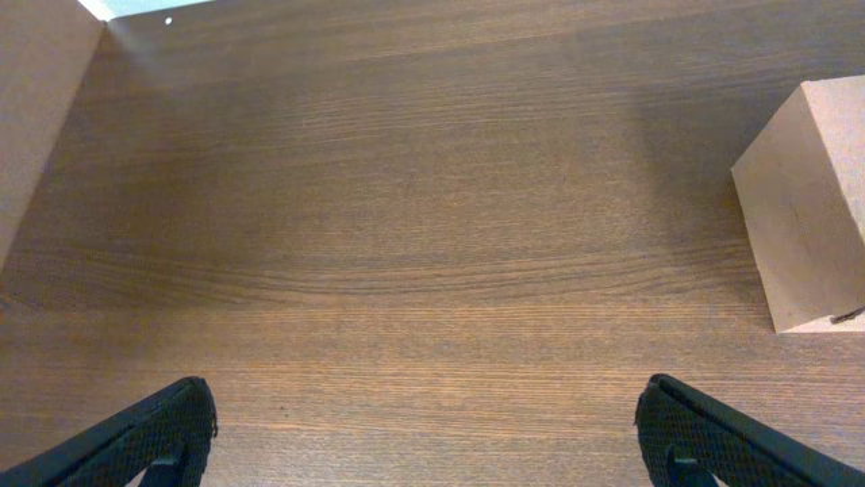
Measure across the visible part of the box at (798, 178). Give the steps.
Actual span ≈ 15.0 cm
Edge pixels: (798, 88), (798, 332)
Span in pixels = 332 - 88 = 244 px
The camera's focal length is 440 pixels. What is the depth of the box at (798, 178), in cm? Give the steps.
Distance = focal length · actual span / span in pixels = 440 · 15.0 / 244 = 27.0 cm
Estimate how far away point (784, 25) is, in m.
0.395
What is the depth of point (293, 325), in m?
0.374
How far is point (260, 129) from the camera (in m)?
0.470
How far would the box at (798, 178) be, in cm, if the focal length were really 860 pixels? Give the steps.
Distance = focal length · actual span / span in pixels = 860 · 15.0 / 244 = 52.9 cm
